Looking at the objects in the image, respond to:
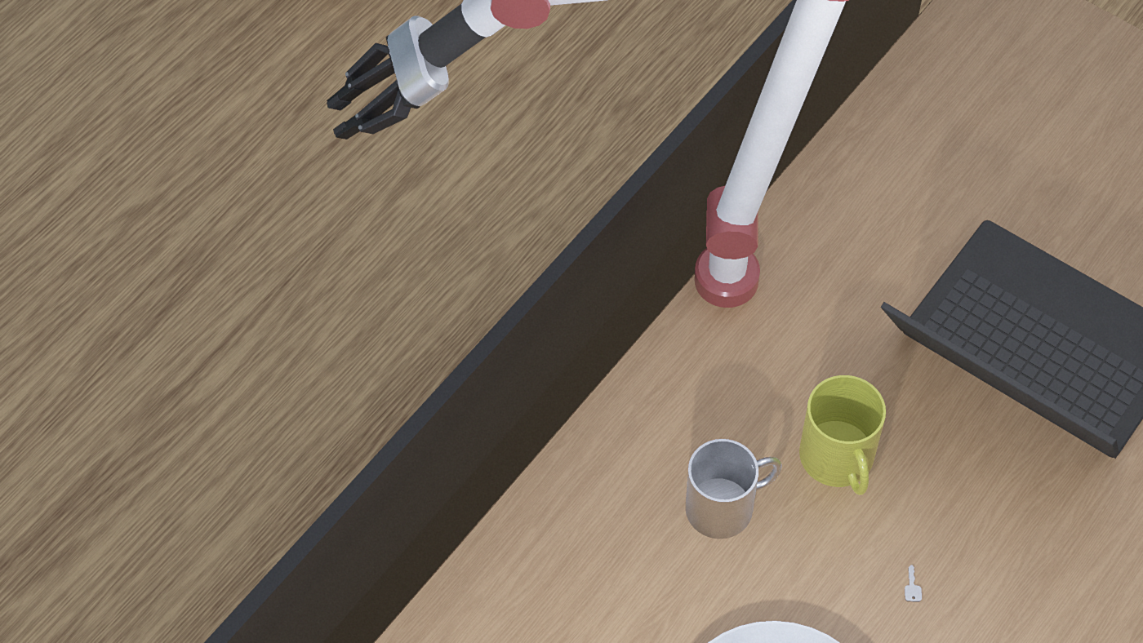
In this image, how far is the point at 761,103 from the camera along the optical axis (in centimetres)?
215.8

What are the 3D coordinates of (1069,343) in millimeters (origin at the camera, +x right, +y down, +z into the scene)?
(627, 28, 2429)

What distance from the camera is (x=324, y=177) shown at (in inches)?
144.54

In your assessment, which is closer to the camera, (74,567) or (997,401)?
(997,401)

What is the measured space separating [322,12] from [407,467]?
1.830 m

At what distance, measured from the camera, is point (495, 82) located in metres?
3.782

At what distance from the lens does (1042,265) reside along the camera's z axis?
249.0 cm

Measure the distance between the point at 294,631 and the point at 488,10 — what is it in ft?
2.474

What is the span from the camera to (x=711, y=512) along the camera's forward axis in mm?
2254

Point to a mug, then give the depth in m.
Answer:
[843, 420], 2.384 m

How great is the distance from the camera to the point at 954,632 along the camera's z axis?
88.49 inches

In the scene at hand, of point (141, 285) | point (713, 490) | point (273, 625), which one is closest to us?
point (273, 625)

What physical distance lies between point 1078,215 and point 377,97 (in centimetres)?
96.6

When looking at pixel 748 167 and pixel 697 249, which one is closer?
pixel 748 167

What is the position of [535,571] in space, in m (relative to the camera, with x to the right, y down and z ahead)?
(-0.043, 0.298, 2.296)

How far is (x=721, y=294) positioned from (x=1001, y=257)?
37.2 cm

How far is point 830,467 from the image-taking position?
230.6cm

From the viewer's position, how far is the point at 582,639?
7.385ft
